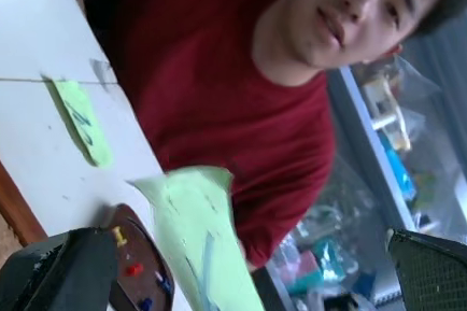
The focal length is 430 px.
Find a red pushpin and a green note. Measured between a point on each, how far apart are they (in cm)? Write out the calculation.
Red pushpin: pixel (135, 269), depth ≈ 34.2 cm
Green note: pixel (72, 95), depth ≈ 39.7 cm
Difference in the image plane ≈ 17.0 cm
Depth difference = 39.7 - 34.2 = 5.5 cm
Straight-line distance = √(difference in the image plane² + depth difference²) = √(17.0² + 5.5²) = 17.9 cm
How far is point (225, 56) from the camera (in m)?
0.641
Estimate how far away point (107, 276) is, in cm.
10.0
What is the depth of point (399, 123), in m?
1.112
